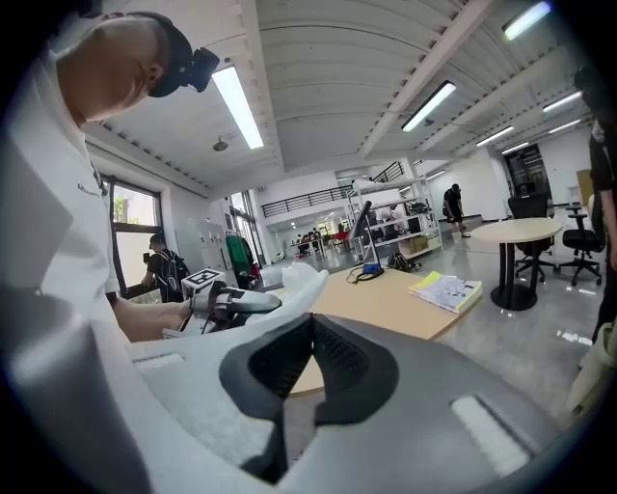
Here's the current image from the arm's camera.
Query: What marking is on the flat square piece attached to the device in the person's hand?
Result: It has a black and white square marker pattern, like a printed tag.
Query: What depth would a depth sensor at the camera report for the point at (295, 283)?
Result: ~0.19 m
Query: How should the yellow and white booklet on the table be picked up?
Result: Grip it by an edge and keep it level so its pages don't flop open or bend.
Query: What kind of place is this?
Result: A large open office or workshop
Query: What's the camera's distance to the surface at (423, 241)?
Result: ~2.53 m
